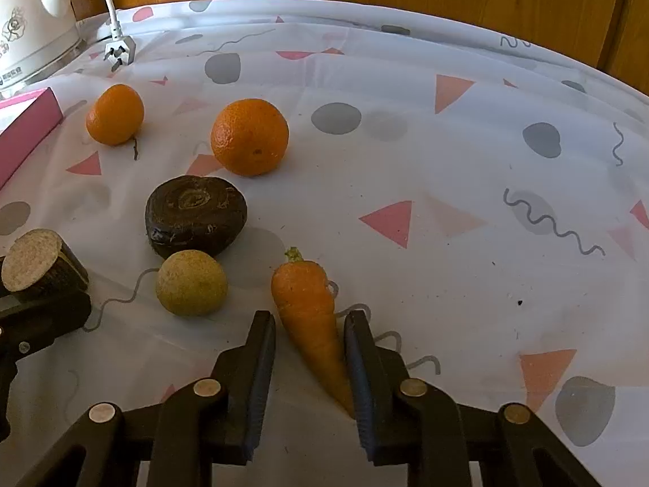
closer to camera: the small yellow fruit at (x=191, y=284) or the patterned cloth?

the small yellow fruit

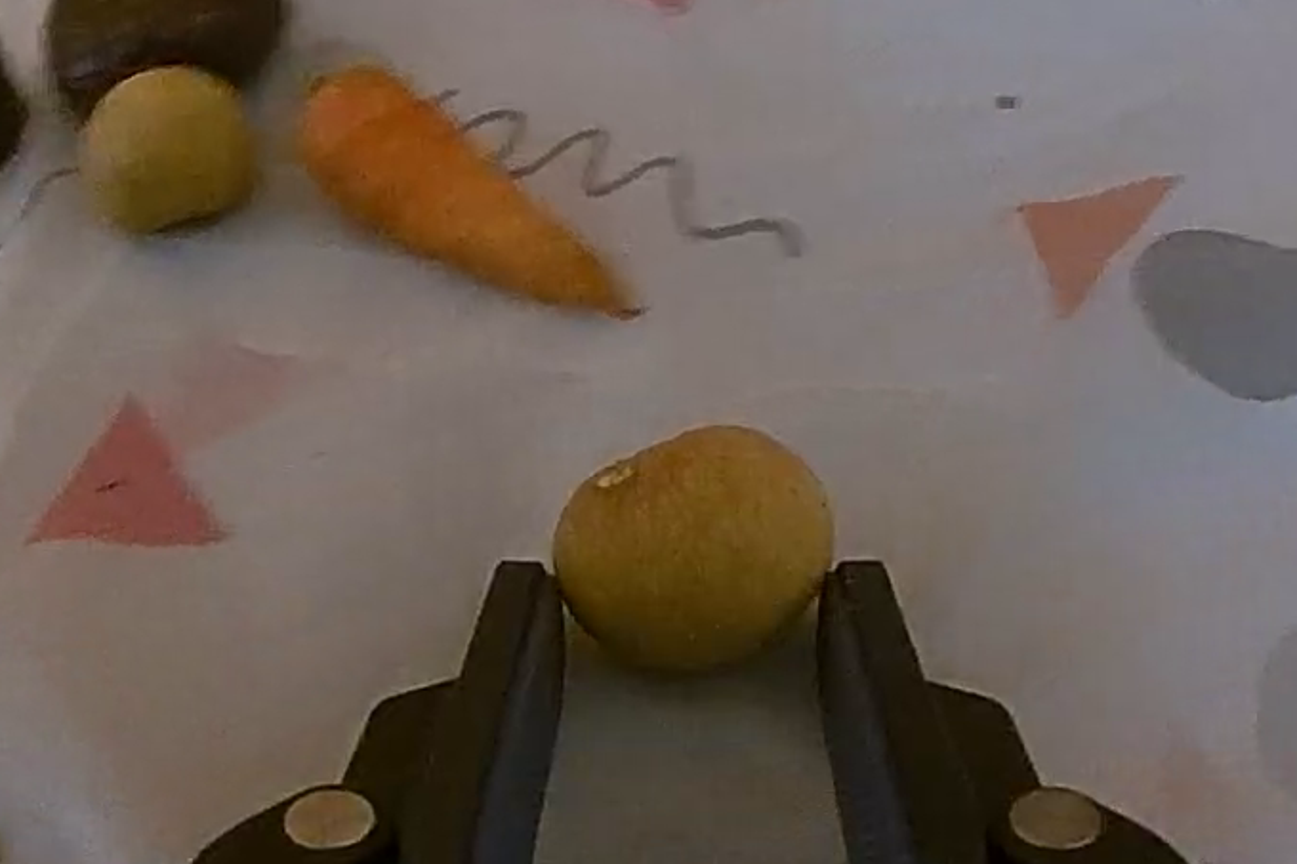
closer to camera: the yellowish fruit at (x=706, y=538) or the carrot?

the yellowish fruit

